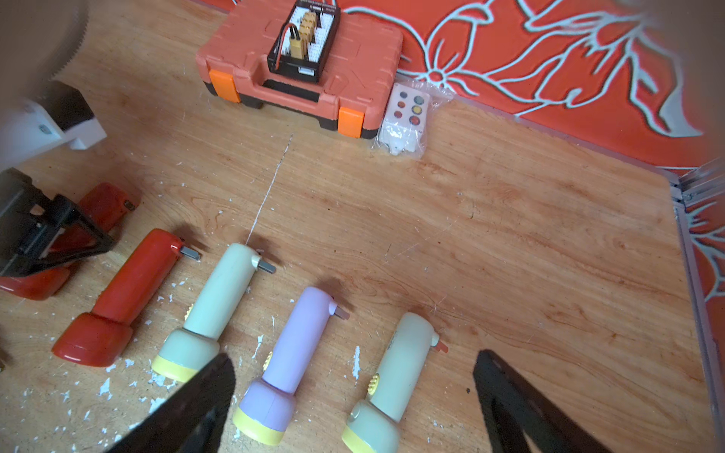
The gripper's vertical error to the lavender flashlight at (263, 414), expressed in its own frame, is 0.14 m down.
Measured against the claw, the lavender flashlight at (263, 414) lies left.
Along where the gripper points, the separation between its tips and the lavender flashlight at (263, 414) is 0.06 m.
